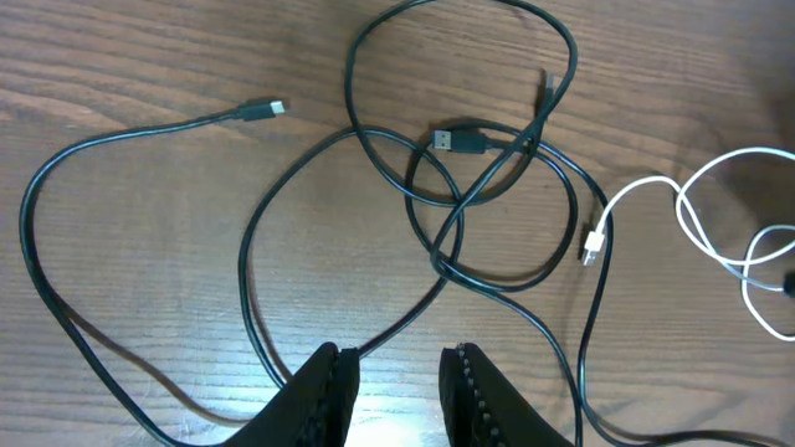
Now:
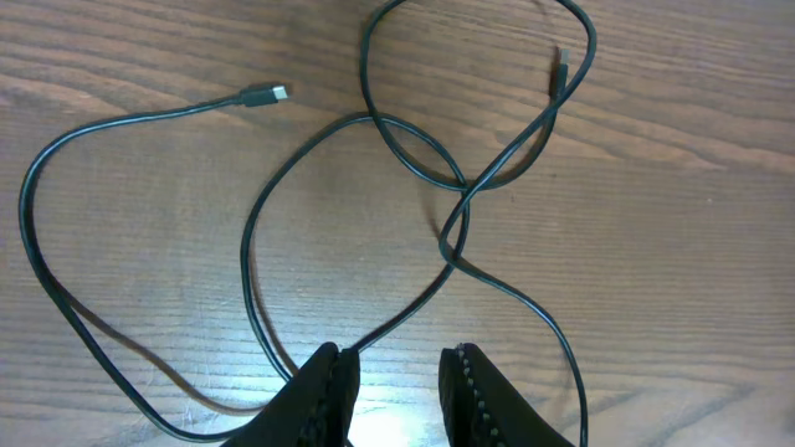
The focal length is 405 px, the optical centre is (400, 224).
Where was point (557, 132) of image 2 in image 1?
[547, 144]
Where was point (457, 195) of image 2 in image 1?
[448, 207]
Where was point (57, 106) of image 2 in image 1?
[59, 120]
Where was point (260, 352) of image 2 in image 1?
[257, 362]
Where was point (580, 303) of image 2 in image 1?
[574, 312]
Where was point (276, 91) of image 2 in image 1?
[273, 105]
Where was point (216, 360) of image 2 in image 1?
[214, 371]
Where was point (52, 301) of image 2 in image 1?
[51, 313]
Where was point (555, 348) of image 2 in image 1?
[550, 357]
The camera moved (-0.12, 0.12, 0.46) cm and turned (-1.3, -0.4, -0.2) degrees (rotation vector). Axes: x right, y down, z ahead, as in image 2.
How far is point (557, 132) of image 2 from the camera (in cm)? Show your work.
Same point in image 1: (547, 144)
Lens distortion: small
With the camera's turn undone = (547, 144) rotated by (1.3, 0.4, 0.2) degrees = (551, 135)
Disparity in x = 551 - 557 = -6 px, too small to triangulate
Depth ≈ 30.3 cm
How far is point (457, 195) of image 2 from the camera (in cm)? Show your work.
Same point in image 1: (448, 207)
Lens distortion: small
With the camera's turn undone = (448, 207) rotated by (1.3, 0.4, 0.2) degrees = (451, 198)
Disparity in x = 451 - 457 = -6 px, too small to triangulate
Depth ≈ 28.6 cm
